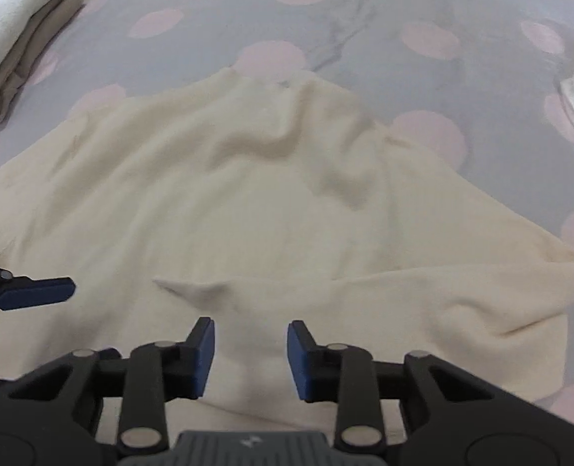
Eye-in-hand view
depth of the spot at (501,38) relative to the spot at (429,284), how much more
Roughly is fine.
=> I'd say 12 centimetres.
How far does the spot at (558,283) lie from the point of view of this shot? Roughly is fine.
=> About 21 centimetres from the camera.
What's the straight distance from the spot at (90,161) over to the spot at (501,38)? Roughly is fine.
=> 48 centimetres
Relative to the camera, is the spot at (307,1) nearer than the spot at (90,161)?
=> Nope
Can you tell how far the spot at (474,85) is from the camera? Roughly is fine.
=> Its depth is about 33 centimetres.
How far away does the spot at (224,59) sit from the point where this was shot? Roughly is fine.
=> Around 36 centimetres.
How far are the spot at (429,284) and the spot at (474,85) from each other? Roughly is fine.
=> Best guess: 23 centimetres.
